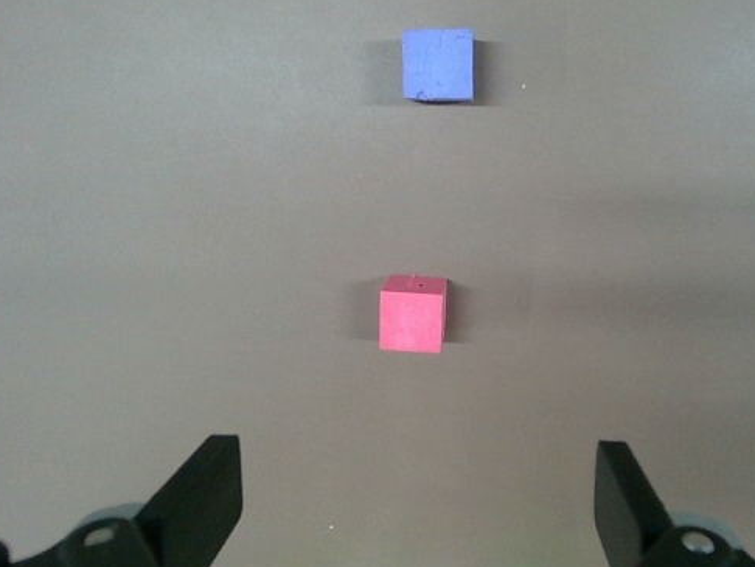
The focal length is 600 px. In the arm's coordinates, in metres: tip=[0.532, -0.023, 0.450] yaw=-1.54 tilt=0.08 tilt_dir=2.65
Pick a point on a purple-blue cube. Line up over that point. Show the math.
Purple-blue cube: at (437, 53)
Going straight down, the gripper lands at: (465, 236)
Error right in the image ≈ -0.020 m
Error up in the image ≈ 0.171 m
Image right, in the arm's axes = (cos(yaw), sin(yaw)) = (cos(-1.54), sin(-1.54)) = (0.031, -1.000)
Image up, in the arm's axes = (-sin(yaw), cos(yaw)) = (1.000, 0.031)
Move = error right * image right + error up * image up = -0.020 * (0.031, -1.000) + 0.171 * (1.000, 0.031) = (0.170, 0.025) m
New position = tip + move = (0.532, -0.023) + (0.170, 0.025) = (0.702, 0.002) m
Length of the move = sqrt(0.170^2 + 0.025^2) = 0.172 m
Lined up before moving (within 0.02 m)? 0.172 >= 0.02, so no
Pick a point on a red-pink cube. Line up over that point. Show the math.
Red-pink cube: at (412, 299)
Going straight down, the gripper lands at: (465, 236)
Error right in the image ≈ -0.050 m
Error up in the image ≈ -0.051 m
Image right, in the arm's axes = (cos(yaw), sin(yaw)) = (cos(-1.54), sin(-1.54)) = (0.031, -1.000)
Image up, in the arm's axes = (-sin(yaw), cos(yaw)) = (1.000, 0.031)
Move = error right * image right + error up * image up = -0.050 * (0.031, -1.000) + (-0.051) * (1.000, 0.031) = (-0.053, 0.048) m
New position = tip + move = (0.532, -0.023) + (-0.053, 0.048) = (0.479, 0.025) m
Length of the move = sqrt((-0.053)^2 + 0.048^2) = 0.072 m
Lined up before moving (within 0.02 m)? 0.072 >= 0.02, so no
